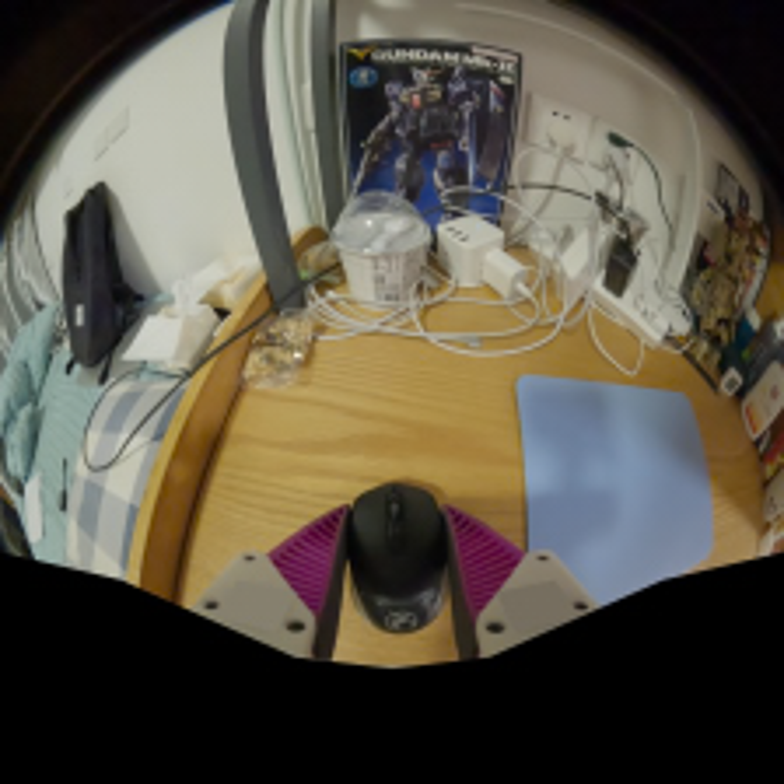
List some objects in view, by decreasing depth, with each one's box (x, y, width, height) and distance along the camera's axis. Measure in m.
- white cable: [308, 270, 231, 73]; 0.291 m
- white power adapter: [438, 217, 66, 70]; 0.289 m
- clear plastic bag: [242, 308, 73, 80]; 0.265 m
- white power adapter: [560, 228, 38, 84]; 0.254 m

